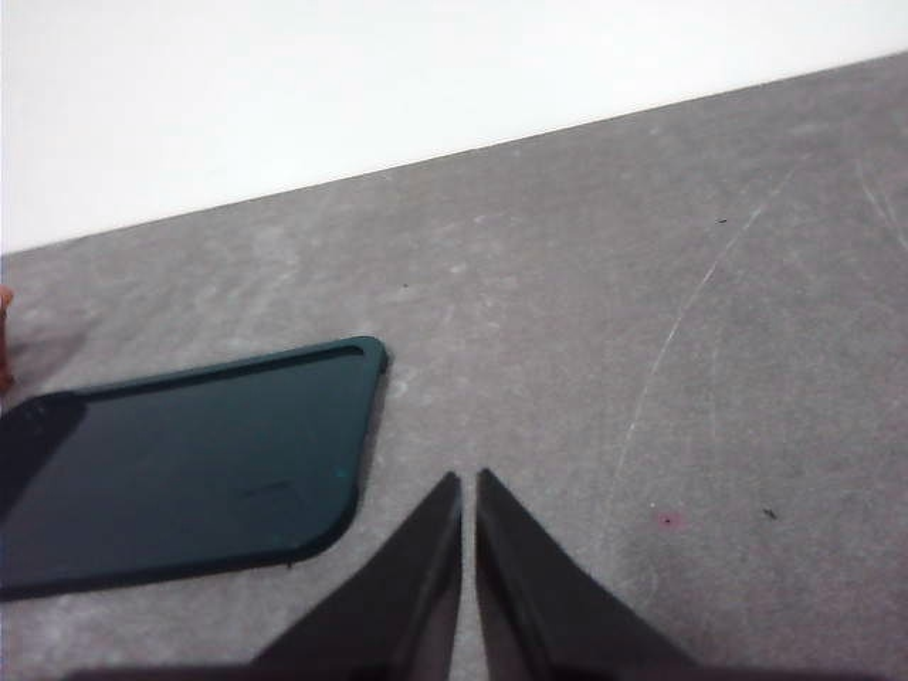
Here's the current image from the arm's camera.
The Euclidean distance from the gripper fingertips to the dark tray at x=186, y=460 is 272 mm.
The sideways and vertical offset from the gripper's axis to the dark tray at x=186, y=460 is 151 mm to the left and 114 mm down.
